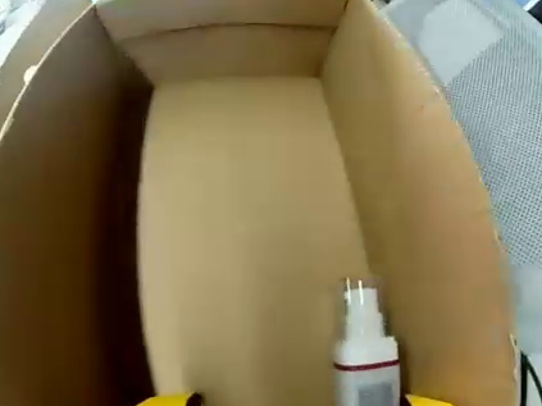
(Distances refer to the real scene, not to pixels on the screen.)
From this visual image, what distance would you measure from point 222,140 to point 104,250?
9.4 centimetres

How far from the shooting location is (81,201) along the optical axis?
0.369 ft

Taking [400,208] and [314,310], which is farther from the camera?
[314,310]

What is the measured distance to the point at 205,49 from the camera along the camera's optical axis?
167 mm

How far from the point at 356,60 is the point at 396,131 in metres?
0.060

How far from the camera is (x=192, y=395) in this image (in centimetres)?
9.2

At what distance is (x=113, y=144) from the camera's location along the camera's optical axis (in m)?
0.154

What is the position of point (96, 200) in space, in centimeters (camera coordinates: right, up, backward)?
(-9.5, 0.8, -12.7)

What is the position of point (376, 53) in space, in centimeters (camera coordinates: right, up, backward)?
(4.9, 8.0, -11.7)

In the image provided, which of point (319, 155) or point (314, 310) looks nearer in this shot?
point (314, 310)

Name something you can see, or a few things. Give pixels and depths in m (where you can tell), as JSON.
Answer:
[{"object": "small spray bottle", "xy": [365, 402], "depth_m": 0.085}, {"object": "open cardboard shoe box", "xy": [31, 231]}]

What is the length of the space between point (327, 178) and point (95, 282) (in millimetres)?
142

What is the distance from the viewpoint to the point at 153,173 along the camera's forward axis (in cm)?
15.4

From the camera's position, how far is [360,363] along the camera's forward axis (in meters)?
0.094

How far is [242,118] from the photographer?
176 mm

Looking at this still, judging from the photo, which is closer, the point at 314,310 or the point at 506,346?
the point at 506,346

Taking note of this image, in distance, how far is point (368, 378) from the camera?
3.53 inches

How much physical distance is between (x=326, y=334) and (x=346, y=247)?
5.0 centimetres
